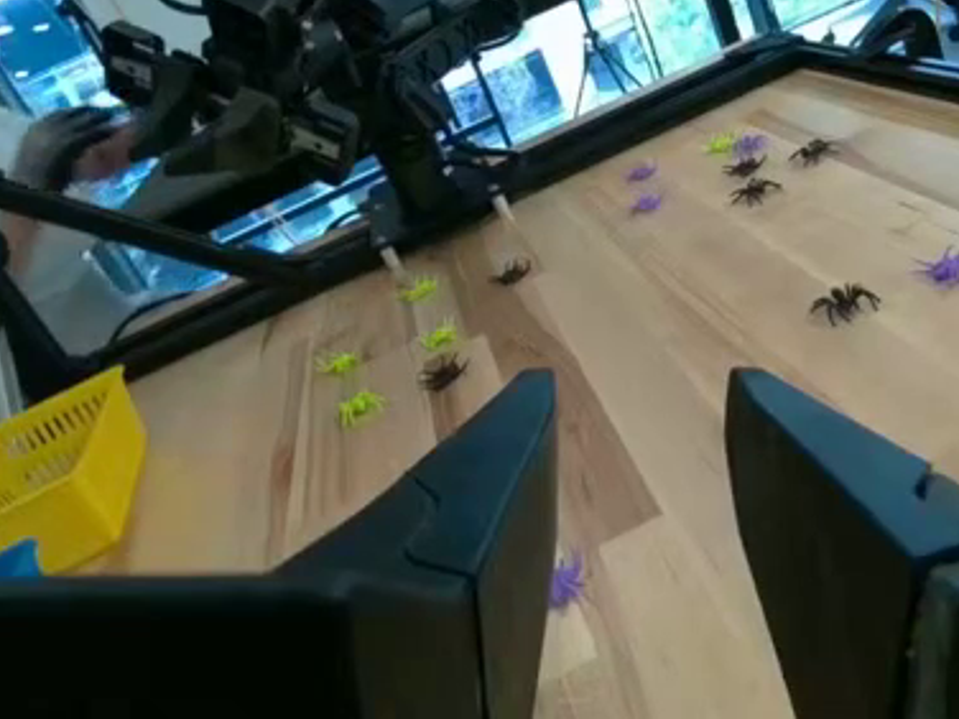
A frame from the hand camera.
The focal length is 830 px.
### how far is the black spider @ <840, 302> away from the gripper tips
About 0.336 m from the black spider @ <840, 302>.

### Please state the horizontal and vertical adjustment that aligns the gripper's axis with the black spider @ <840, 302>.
It's 0.125 m to the right and 0.112 m down.

